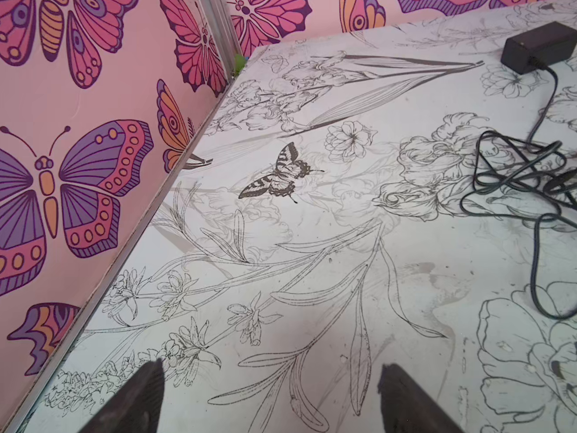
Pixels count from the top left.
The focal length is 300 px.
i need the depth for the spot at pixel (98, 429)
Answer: Its depth is about 65 mm.
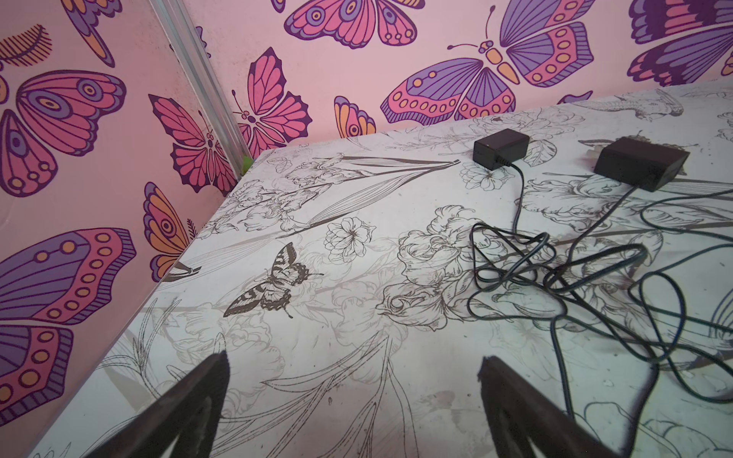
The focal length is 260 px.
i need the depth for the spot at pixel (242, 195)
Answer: Its depth is about 387 mm.
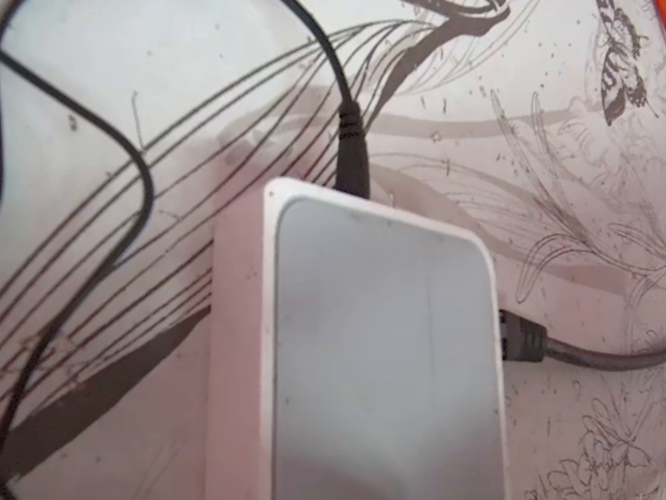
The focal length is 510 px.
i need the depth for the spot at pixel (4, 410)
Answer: Its depth is about 82 mm.
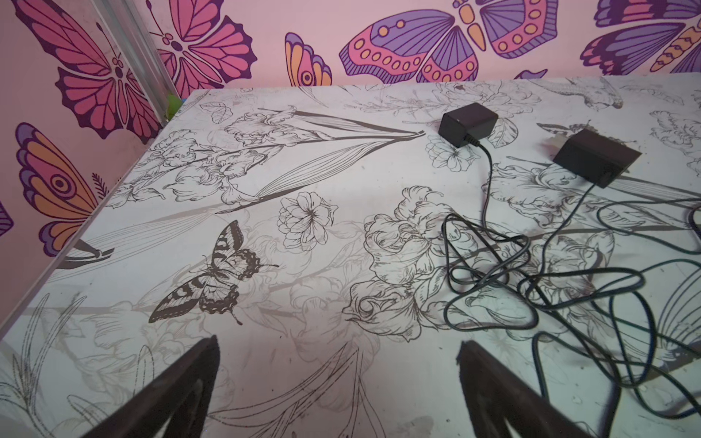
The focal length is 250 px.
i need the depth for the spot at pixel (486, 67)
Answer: Its depth is about 384 mm.
